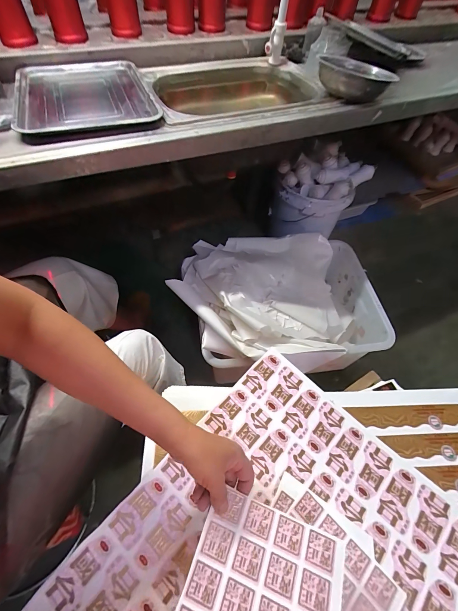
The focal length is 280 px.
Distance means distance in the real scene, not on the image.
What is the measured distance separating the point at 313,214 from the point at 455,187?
117.9cm

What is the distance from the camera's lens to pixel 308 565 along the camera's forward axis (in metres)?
0.341

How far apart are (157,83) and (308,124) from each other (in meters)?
0.452

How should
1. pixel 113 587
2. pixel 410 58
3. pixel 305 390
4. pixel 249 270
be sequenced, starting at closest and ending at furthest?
1. pixel 113 587
2. pixel 305 390
3. pixel 249 270
4. pixel 410 58

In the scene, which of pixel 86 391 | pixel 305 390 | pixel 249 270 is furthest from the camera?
pixel 249 270

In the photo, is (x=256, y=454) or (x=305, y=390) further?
(x=305, y=390)

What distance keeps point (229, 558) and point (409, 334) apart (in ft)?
3.735

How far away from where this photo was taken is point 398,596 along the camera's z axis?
378mm

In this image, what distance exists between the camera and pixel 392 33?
1017mm

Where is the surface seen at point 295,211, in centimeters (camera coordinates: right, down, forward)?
(25.7, -36.6, 110.6)

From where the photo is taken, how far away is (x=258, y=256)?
956 mm

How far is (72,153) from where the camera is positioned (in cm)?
53.2

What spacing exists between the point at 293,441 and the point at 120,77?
3.104ft

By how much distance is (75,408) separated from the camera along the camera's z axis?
42.0cm

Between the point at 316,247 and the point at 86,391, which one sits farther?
the point at 316,247

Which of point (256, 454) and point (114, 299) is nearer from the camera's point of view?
point (256, 454)

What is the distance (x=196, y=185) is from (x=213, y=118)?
78.7cm

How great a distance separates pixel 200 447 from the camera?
13.13 inches

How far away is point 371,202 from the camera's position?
1.497 meters

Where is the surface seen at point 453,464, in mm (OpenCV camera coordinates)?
(373, 263, 474)

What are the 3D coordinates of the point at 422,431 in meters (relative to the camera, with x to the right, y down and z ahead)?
(0.341, 0.221, 0.503)

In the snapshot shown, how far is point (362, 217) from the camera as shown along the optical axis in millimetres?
1542

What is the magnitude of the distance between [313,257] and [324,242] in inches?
3.09
